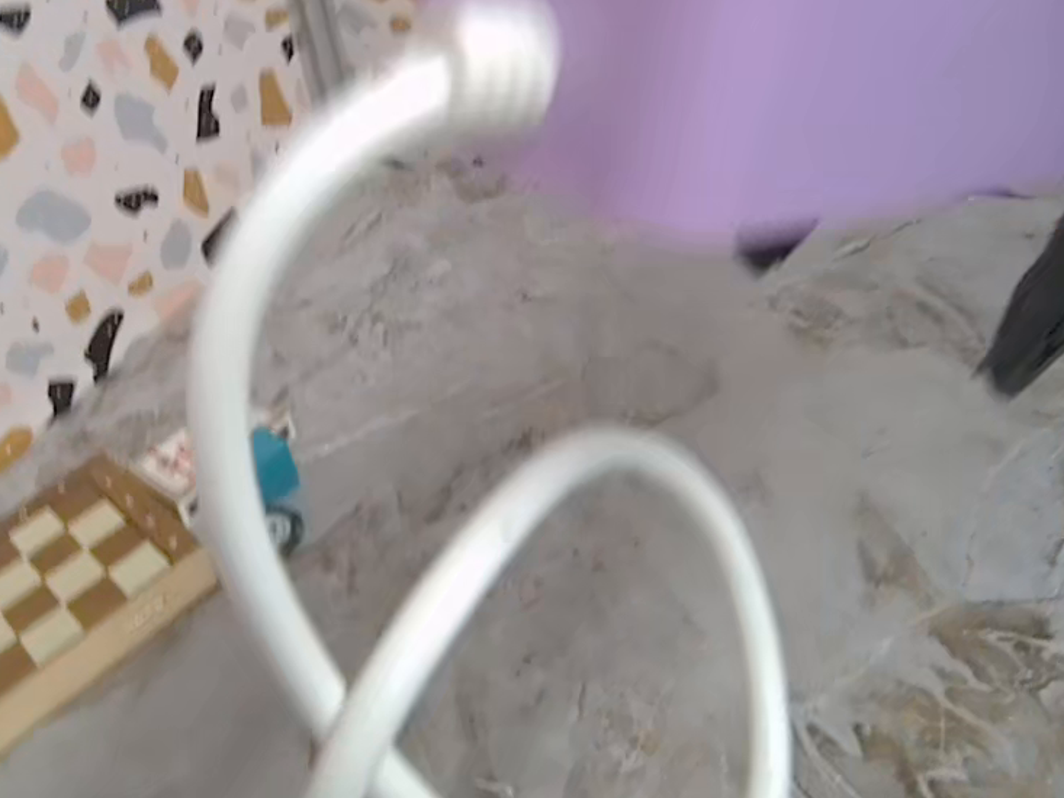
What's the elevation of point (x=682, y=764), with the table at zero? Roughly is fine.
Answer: 0 in
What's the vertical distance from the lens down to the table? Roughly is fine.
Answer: 14 in
